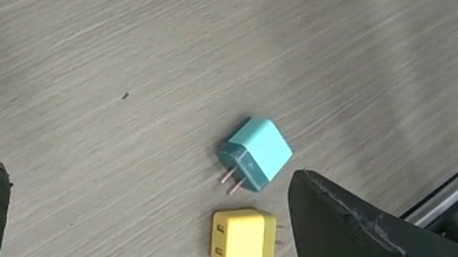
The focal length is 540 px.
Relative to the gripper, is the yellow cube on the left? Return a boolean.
False
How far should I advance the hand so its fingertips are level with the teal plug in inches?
6.0
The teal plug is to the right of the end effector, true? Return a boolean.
True
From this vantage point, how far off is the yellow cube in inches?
16.1
